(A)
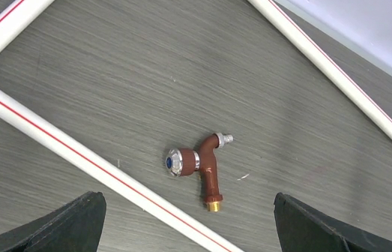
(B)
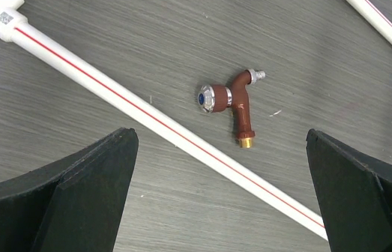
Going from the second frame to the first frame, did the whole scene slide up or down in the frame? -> down
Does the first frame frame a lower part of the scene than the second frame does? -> no
